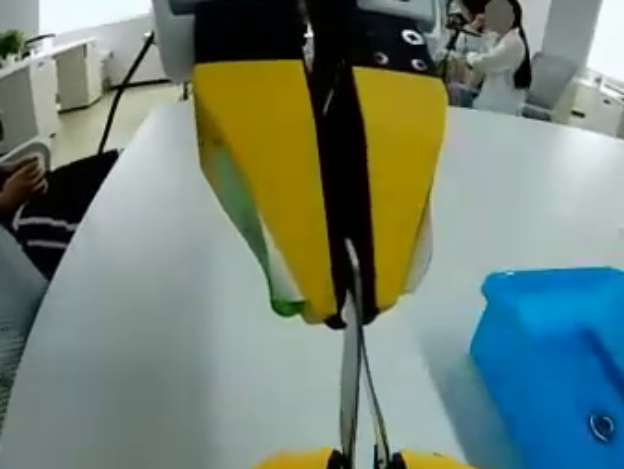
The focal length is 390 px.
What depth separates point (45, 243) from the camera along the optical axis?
63.5cm

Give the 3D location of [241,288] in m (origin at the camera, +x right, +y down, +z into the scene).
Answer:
(-0.046, 0.034, 0.251)

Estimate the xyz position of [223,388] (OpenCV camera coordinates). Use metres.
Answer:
(-0.047, 0.076, 0.185)

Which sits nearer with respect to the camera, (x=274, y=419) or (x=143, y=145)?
(x=274, y=419)

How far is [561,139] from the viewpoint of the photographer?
0.656m

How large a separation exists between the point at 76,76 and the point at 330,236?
421.2 centimetres

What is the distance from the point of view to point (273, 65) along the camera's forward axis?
0.236 feet

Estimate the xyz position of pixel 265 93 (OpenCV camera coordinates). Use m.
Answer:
(-0.009, -0.026, 0.070)

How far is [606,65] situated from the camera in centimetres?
347.1

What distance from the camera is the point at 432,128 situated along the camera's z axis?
0.075 m

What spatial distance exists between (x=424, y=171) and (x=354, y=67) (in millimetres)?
27

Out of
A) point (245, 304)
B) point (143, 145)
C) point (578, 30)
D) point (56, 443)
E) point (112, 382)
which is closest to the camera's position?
point (56, 443)

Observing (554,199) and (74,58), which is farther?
(74,58)

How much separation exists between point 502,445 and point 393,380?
6.8 cm

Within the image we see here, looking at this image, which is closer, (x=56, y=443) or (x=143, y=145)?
(x=56, y=443)

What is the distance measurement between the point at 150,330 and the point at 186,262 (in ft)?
0.219

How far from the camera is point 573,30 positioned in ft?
9.906

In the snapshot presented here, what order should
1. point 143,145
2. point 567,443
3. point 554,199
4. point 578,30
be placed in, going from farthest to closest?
point 578,30 > point 143,145 > point 554,199 > point 567,443

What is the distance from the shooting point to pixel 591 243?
0.325m

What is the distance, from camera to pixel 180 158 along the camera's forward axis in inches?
16.80

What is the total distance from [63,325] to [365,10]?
241 millimetres

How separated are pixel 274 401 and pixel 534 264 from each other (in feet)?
0.783

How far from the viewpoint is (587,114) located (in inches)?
103.80
